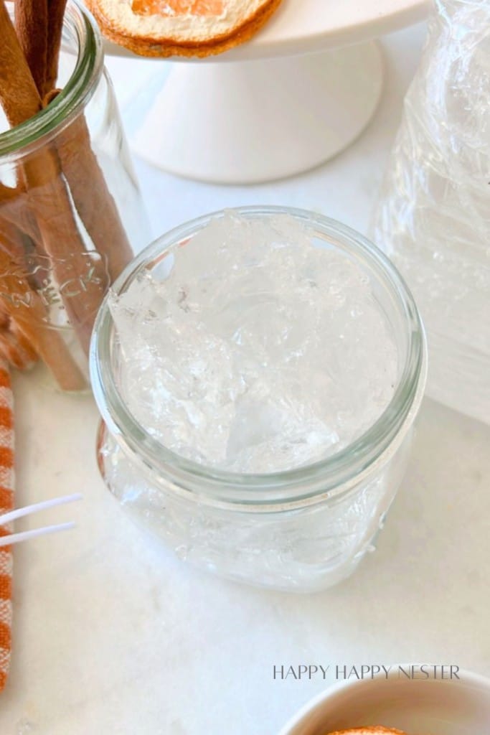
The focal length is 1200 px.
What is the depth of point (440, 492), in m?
0.389
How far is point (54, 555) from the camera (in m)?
0.383
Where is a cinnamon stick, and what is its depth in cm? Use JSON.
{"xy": [92, 194], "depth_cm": 35.3}
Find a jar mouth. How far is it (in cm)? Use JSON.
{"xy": [289, 479], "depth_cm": 29.7}
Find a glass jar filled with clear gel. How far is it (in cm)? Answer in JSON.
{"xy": [257, 392], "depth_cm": 32.5}
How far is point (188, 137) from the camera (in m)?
0.459
